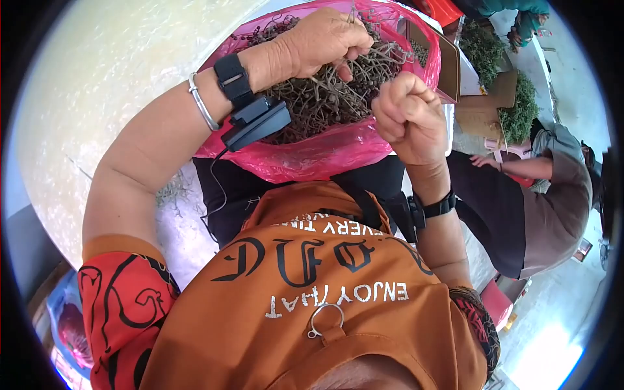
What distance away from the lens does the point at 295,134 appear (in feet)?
0.931

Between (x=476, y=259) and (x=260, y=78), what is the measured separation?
265.2cm

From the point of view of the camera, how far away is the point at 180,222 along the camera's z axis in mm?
860

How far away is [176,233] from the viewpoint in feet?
2.844

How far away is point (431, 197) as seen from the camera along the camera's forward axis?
0.727ft

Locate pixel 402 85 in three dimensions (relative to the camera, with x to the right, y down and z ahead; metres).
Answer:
(0.085, -0.105, 0.150)

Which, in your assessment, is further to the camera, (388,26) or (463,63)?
(463,63)

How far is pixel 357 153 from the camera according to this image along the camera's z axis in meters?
0.266

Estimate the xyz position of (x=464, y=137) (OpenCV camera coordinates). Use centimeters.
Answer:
(113.7, -44.8, 110.7)

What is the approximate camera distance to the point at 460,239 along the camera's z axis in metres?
0.234

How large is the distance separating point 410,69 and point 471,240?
208.3 centimetres

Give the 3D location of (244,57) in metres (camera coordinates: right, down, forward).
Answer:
(-0.059, -0.125, 0.138)

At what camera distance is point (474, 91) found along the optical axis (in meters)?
0.757

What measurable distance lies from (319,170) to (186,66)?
220 mm

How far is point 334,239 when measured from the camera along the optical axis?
0.724 ft

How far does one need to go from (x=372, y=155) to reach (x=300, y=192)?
0.142 m

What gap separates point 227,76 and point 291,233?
0.167 m

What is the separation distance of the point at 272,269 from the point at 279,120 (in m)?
0.138

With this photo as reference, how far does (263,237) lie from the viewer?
189mm
